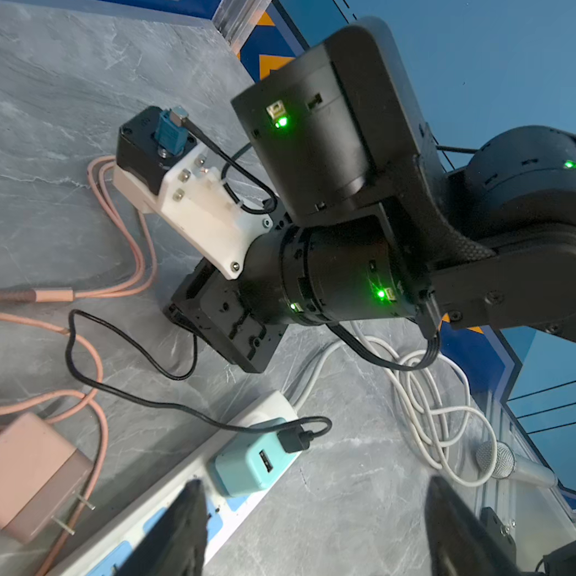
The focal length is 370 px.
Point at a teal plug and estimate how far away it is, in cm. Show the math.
Position in the image: (249, 465)
Endpoints: (220, 481), (280, 443)
Apparent size = √((280 - 220)² + (481 - 443)²) = 71 px
True size ≈ 4.3 cm
Depth = focal length × true size / apparent size = 370 × 4.3 / 71 = 22.4 cm
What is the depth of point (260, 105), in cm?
14.2
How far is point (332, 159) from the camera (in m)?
0.148
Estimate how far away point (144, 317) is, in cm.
28.8
